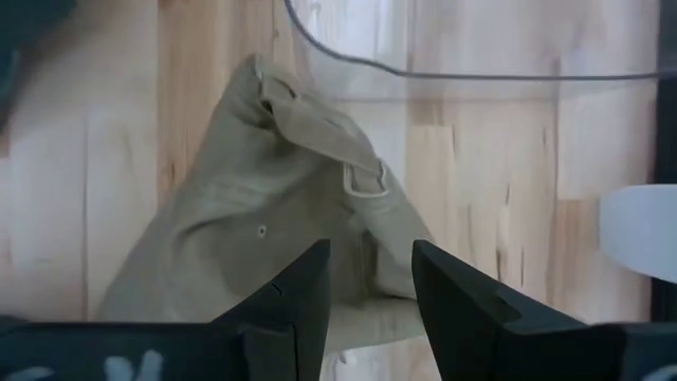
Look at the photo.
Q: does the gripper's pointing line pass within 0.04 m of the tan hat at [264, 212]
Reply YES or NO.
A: NO
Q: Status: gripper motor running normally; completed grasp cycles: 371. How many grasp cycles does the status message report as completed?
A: The status message reports 371 completed grasp cycles.
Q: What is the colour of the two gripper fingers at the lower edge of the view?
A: Black
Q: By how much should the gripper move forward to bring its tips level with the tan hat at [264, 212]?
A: 0.105 m
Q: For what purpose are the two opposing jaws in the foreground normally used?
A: Grasping and holding objects
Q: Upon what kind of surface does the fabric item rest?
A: A light wooden surface
